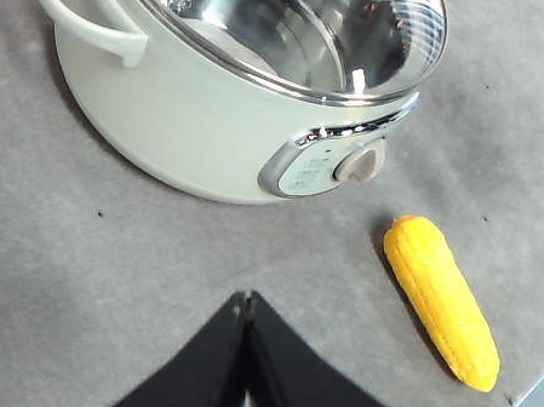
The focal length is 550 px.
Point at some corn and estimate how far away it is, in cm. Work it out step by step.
Pixel: (441, 301)
Opposite edges: (399, 217), (487, 391)
Size in pixels = √((487 - 399)² + (391 - 217)²) = 195 px
Physical size ≈ 13.9 cm
Distance = focal length · physical size / size in pixels = 550 · 13.9 / 195 = 39.2 cm
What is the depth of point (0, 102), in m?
0.37
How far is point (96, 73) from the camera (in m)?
0.33
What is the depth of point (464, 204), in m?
0.51
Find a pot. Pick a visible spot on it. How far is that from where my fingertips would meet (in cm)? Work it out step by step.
Where the fingertips would meet: pixel (245, 310), depth ≈ 13.3 cm
Pot: pixel (201, 114), depth ≈ 30.1 cm
Ahead = object depth - fingertip depth = 30.1 - 13.3 = 16.8 cm
Right of the fingertips ≈ -2.4 cm
Down from the fingertips ≈ -7.3 cm
Total distance = √(ahead² + right² + down²) = √(16.8² + (-2.4)² + (-7.3)²) = 18.5 cm
